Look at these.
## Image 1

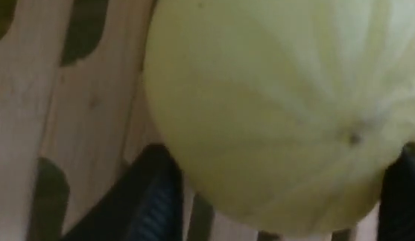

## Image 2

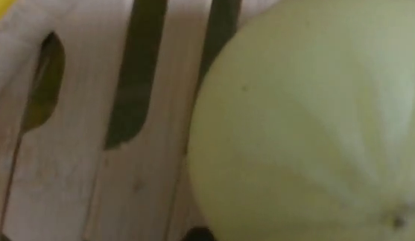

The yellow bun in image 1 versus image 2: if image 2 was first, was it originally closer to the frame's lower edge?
yes
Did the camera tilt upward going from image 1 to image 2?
yes
